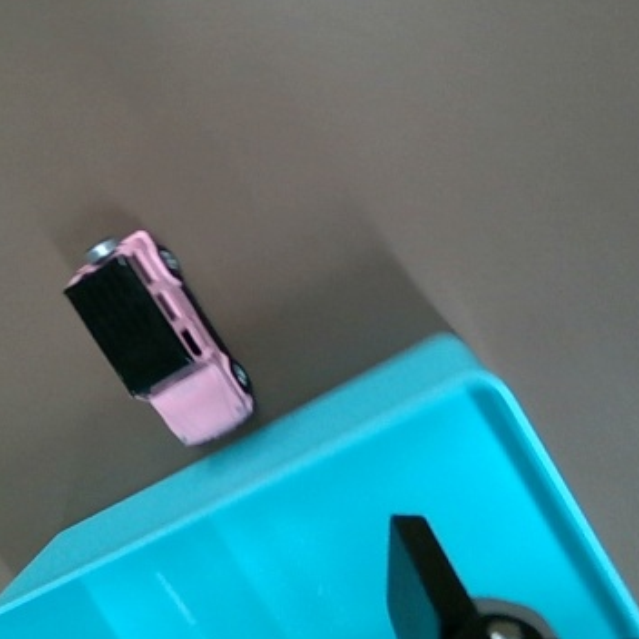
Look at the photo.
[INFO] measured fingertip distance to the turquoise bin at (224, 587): 32.3 cm
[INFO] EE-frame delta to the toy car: left: 4.4 cm / up: 2.4 cm / forward: 21.7 cm
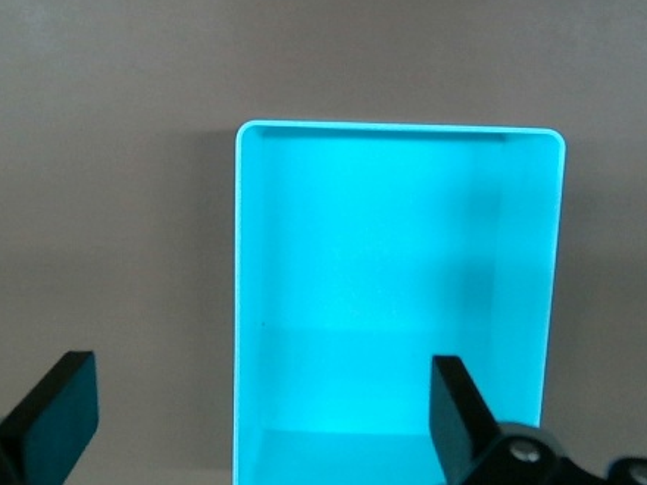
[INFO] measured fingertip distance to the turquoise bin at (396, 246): 37.5 cm
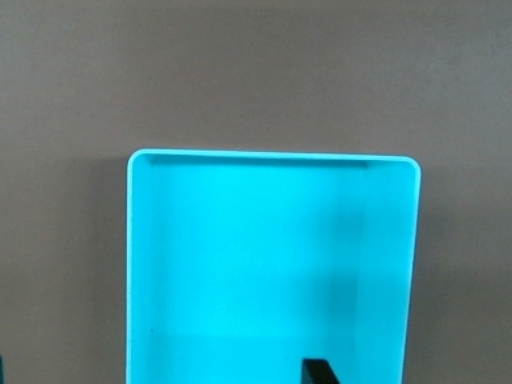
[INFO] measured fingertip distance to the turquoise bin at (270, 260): 37.4 cm
